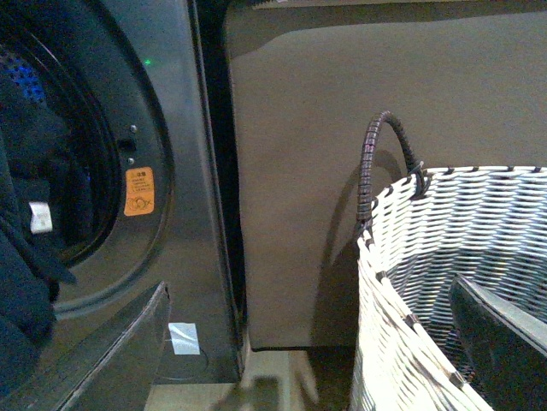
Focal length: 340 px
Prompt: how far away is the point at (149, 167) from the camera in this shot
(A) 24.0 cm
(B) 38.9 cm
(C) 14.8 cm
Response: (B) 38.9 cm

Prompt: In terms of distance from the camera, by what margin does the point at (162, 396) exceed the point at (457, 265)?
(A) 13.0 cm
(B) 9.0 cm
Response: (A) 13.0 cm

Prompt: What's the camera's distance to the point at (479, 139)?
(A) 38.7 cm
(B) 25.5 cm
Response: (A) 38.7 cm

